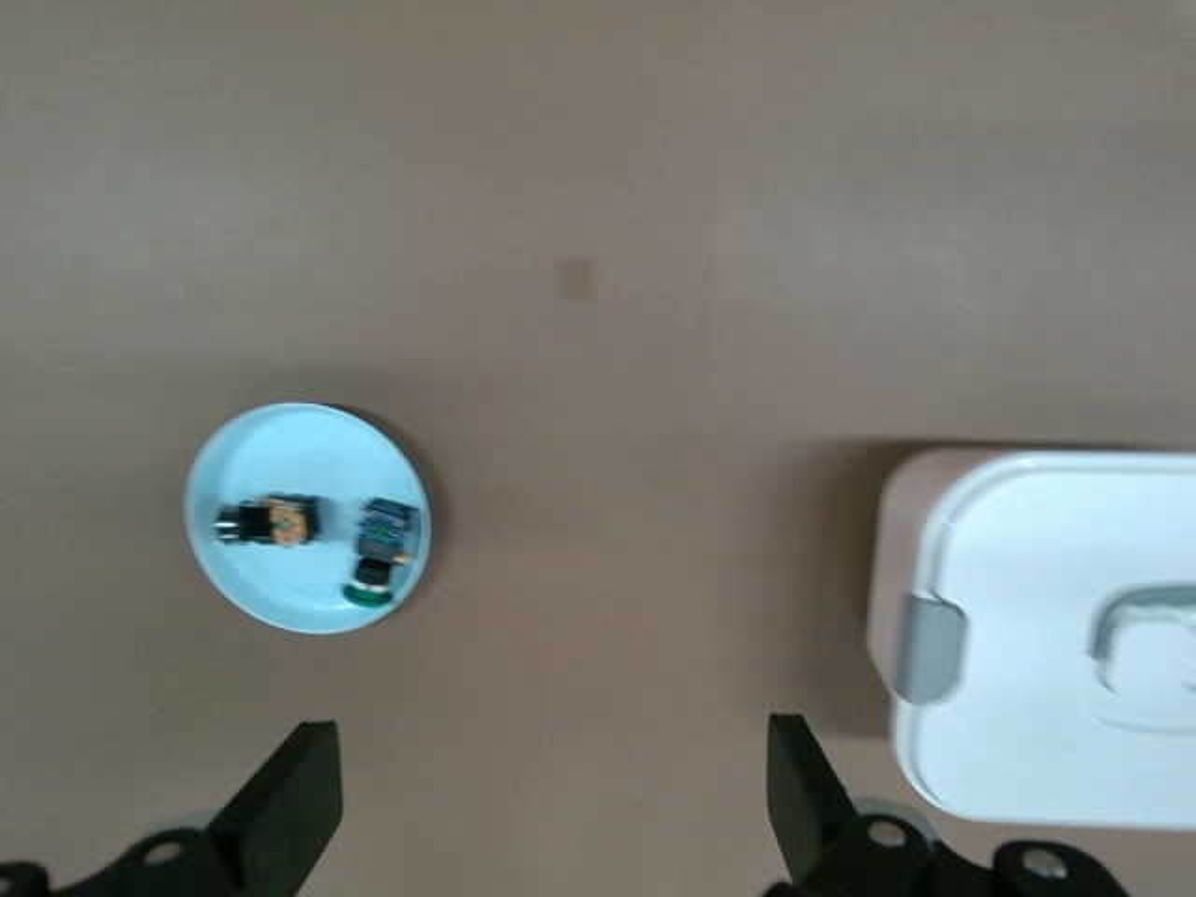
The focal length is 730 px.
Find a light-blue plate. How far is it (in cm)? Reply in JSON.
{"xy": [309, 449], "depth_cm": 55.9}
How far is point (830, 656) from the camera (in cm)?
59.1
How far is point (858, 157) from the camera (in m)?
0.512
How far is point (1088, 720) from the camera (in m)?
0.433
